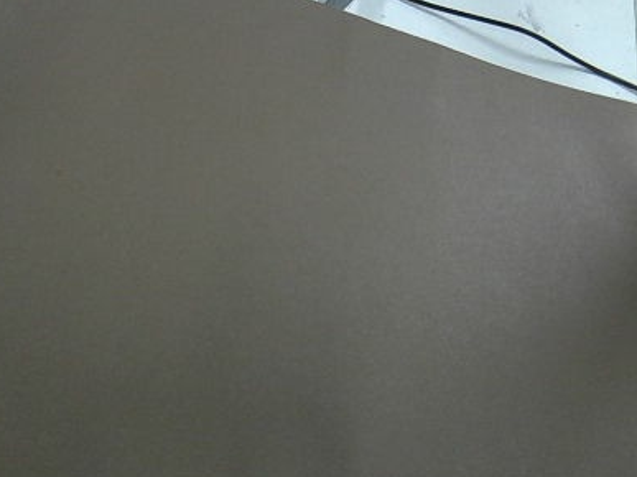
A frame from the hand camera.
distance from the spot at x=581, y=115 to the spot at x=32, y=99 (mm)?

Estimated: 205 mm.

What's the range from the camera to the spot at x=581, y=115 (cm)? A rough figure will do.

Looks like 30 cm.

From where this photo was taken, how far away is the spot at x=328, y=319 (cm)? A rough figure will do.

Maybe 24 cm.

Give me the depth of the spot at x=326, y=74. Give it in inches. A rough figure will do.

Maybe 11 in.

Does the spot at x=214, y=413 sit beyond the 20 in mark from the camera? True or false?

false

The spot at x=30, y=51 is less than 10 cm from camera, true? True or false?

false

